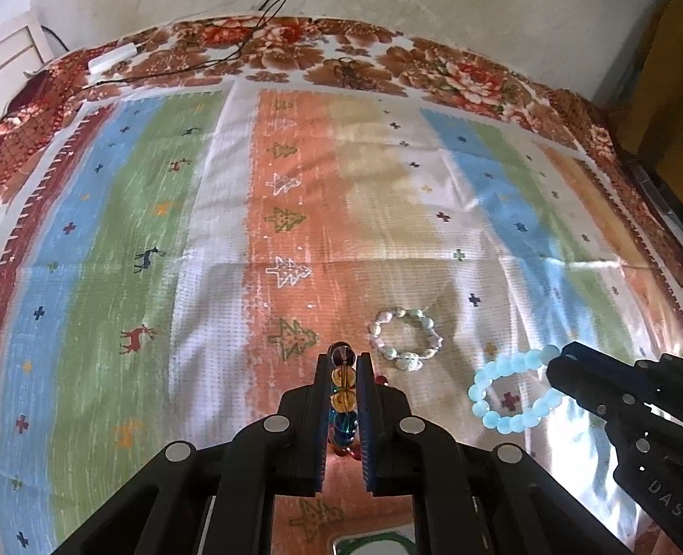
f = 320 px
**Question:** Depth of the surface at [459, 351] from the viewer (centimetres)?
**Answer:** About 28 centimetres

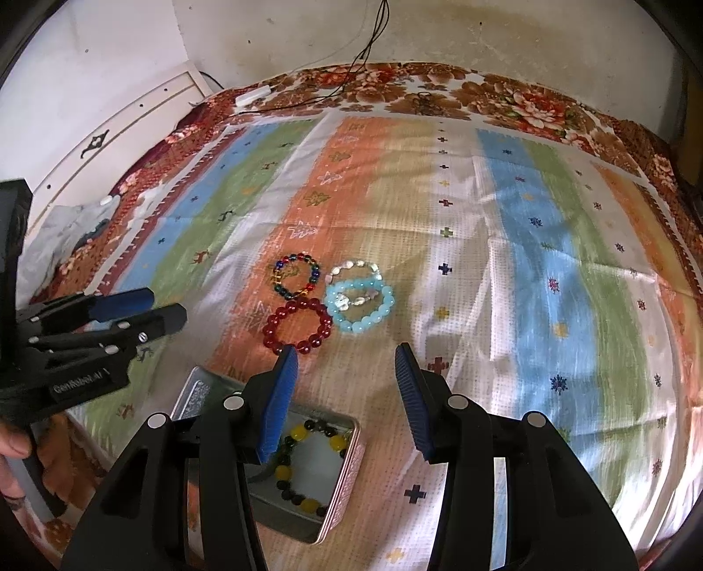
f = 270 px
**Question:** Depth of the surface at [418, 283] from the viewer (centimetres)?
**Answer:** About 28 centimetres

